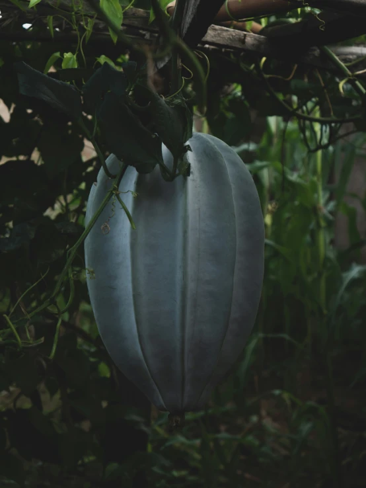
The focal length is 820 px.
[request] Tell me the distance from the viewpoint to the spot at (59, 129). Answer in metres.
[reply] 1.123 m
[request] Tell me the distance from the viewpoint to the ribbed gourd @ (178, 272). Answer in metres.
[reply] 0.821 m
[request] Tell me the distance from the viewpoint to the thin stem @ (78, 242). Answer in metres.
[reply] 0.852 m
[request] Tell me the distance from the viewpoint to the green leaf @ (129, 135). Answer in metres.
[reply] 0.808 m
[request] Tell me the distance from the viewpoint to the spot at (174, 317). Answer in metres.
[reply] 0.823 m
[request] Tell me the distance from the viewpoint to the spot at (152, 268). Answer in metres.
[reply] 0.823 m
